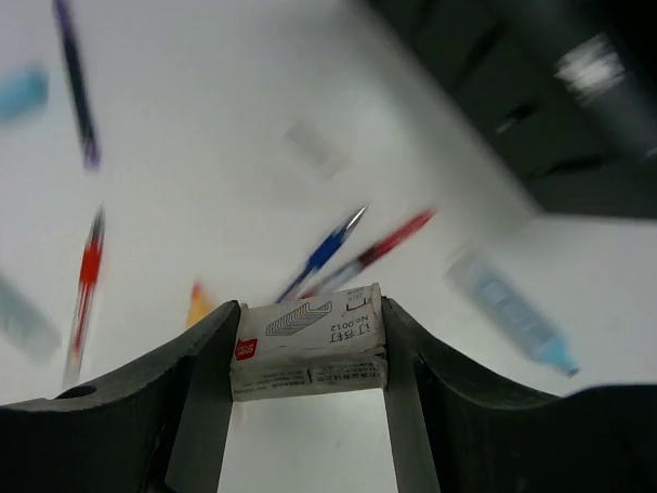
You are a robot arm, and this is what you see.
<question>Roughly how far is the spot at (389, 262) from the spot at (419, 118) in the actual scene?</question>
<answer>94 millimeters</answer>
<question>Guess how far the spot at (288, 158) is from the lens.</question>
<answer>281 millimeters</answer>
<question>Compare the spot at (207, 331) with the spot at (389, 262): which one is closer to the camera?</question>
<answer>the spot at (207, 331)</answer>
